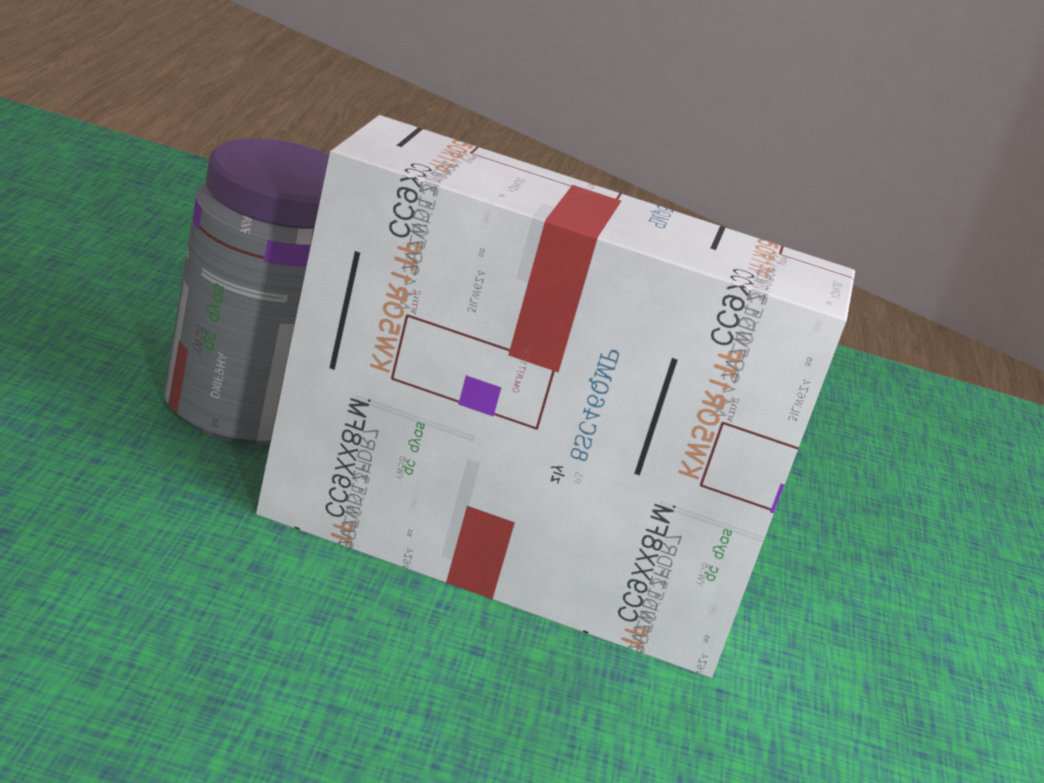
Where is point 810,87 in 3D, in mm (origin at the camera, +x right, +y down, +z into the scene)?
(661, -697, 3689)

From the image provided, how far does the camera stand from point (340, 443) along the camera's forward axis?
65.2 cm

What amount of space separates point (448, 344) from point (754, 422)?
0.121 meters

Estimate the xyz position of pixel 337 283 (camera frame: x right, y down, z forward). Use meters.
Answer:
(-0.072, -0.042, 0.624)

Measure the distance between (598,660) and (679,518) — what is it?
0.224ft

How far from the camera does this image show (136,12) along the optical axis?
4235 millimetres

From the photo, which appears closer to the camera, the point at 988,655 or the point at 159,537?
the point at 159,537

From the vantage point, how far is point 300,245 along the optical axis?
0.676m

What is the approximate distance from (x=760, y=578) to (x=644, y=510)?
0.125 metres

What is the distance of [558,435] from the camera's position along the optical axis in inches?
24.66

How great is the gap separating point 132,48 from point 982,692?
3.613 meters

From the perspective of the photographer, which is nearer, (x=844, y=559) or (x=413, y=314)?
(x=413, y=314)

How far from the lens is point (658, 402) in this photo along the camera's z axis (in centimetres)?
61.0

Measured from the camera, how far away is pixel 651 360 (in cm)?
60.4

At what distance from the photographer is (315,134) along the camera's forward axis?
3754 mm

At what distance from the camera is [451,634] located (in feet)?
2.087

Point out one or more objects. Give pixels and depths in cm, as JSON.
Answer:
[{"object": "jar", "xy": [243, 286], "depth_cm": 68.2}]

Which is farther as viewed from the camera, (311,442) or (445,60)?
(445,60)
